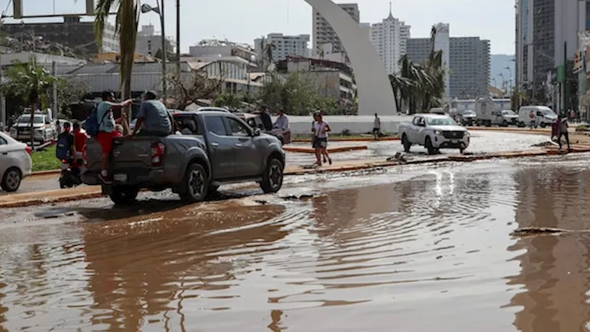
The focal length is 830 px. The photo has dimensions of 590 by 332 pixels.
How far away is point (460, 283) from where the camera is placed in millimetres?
7588

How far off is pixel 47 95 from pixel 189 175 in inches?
1447

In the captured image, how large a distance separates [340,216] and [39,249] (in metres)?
4.80

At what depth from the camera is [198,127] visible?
50.5ft

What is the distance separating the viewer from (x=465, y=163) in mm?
26525

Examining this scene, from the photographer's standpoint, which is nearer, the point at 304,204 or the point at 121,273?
the point at 121,273

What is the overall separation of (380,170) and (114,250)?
1491 centimetres

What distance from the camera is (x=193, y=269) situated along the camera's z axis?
8.48 m

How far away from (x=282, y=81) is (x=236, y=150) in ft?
195

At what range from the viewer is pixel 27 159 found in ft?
59.7

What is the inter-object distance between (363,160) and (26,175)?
1281cm

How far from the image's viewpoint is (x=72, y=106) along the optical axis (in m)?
62.5

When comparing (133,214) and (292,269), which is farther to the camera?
(133,214)

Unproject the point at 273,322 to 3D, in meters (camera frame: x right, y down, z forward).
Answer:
(-0.17, 1.19, 6.31)

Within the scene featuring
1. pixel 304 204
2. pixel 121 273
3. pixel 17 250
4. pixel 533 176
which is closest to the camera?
pixel 121 273

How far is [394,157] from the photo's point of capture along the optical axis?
28.9m

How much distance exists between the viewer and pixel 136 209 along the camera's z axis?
1418cm

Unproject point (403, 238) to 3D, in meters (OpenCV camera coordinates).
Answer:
(1.35, 0.90, 10.30)

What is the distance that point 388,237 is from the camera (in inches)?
409

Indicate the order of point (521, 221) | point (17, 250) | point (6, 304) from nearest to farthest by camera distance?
point (6, 304) < point (17, 250) < point (521, 221)

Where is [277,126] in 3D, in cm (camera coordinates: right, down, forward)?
(-59, -137, 2844)

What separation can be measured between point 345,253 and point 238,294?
2263 millimetres

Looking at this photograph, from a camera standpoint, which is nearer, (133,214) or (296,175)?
(133,214)
